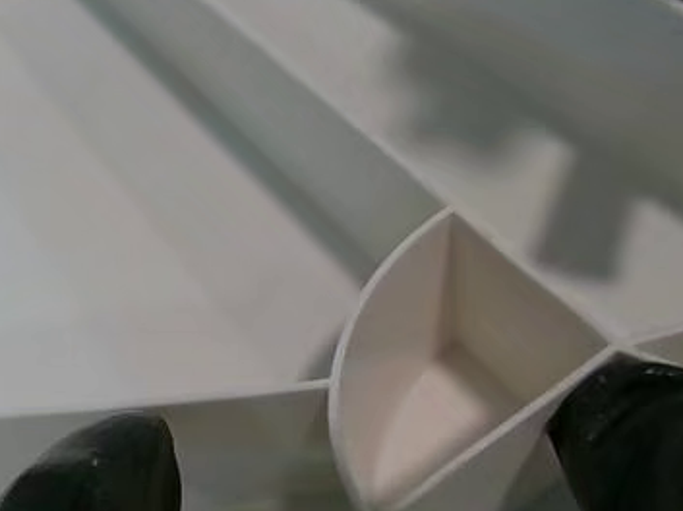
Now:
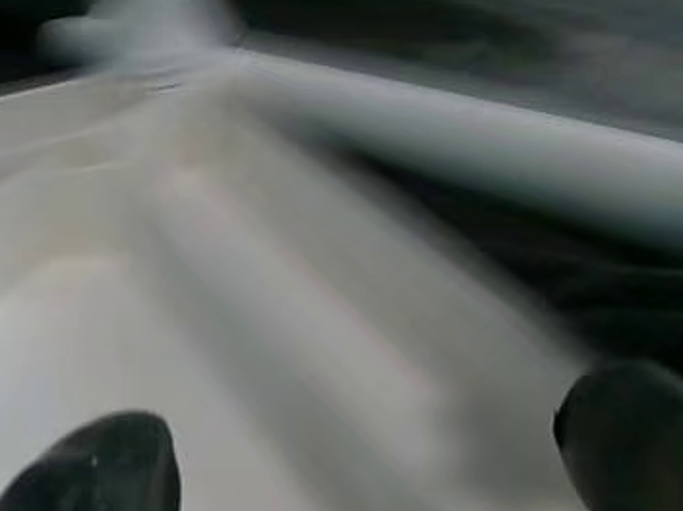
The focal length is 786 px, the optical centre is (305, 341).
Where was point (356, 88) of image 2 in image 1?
out of view
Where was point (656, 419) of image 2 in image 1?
on the gripper
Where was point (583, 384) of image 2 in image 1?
on the gripper
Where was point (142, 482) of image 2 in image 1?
on the gripper
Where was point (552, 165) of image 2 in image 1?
out of view
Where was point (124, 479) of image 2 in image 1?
on the gripper
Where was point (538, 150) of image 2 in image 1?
out of view
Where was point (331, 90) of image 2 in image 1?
out of view
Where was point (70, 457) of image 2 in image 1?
on the gripper
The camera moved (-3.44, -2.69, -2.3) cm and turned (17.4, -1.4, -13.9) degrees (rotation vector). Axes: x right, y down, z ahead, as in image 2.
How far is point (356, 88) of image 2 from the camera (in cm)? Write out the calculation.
In image 1: out of view, so can't triangulate
Estimated depth ≈ 30.8 cm
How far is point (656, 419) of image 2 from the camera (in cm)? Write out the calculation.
In image 1: it moves with the camera, so can't triangulate
Estimated depth ≈ 8.6 cm
